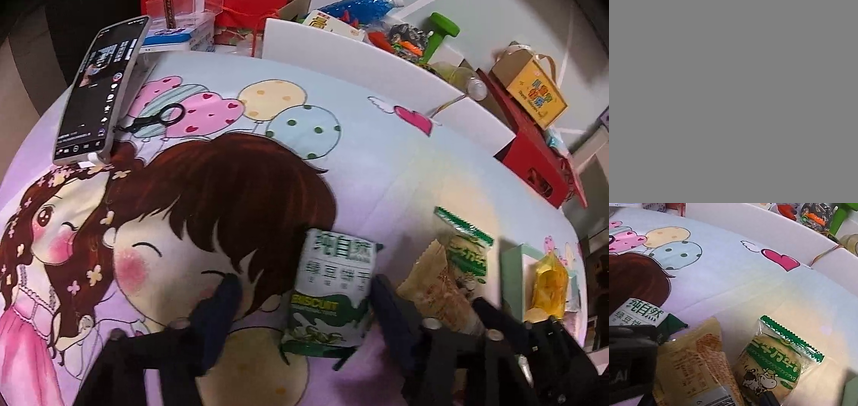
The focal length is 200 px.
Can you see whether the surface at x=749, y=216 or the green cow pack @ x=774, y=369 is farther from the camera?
the surface at x=749, y=216

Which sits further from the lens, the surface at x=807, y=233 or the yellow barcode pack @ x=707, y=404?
the surface at x=807, y=233

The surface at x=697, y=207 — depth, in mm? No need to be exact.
roughly 326 millimetres

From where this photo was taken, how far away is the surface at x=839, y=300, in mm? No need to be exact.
roughly 240 millimetres

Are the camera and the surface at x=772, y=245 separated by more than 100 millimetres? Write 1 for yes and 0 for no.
1

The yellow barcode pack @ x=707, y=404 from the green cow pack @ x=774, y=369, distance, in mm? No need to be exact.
roughly 63 millimetres

